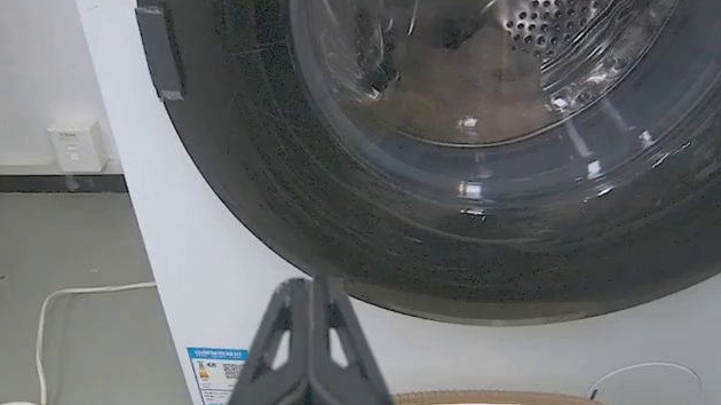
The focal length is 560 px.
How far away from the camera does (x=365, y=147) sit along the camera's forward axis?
0.471 metres

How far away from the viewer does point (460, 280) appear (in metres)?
0.462

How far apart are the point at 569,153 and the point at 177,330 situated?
413 millimetres

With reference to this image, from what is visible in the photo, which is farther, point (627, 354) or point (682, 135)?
point (627, 354)

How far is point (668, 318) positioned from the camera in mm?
530

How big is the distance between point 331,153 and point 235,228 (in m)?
0.118

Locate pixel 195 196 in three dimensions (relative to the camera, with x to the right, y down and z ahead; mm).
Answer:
(-143, -5, 477)

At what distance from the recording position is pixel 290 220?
44.9 centimetres

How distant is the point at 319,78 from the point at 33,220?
0.898 meters

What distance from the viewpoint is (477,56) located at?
447 mm

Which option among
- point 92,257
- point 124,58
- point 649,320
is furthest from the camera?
point 92,257

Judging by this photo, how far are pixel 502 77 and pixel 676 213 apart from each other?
16.2 cm

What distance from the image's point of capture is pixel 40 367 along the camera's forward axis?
2.437 feet

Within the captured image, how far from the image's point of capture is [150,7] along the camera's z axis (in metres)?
0.365

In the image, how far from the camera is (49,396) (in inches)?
27.69

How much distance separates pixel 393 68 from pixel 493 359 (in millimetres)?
311

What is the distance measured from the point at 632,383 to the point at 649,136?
0.941 feet

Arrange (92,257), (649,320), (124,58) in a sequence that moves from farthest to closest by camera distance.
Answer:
1. (92,257)
2. (649,320)
3. (124,58)

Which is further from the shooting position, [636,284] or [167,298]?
[167,298]

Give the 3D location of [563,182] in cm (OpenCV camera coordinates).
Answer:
(16.1, -1.5, 46.2)

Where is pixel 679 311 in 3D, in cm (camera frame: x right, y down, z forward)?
(29.3, 10.1, 52.5)

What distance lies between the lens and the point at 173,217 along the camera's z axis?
491 millimetres

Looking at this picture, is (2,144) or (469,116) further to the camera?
(2,144)
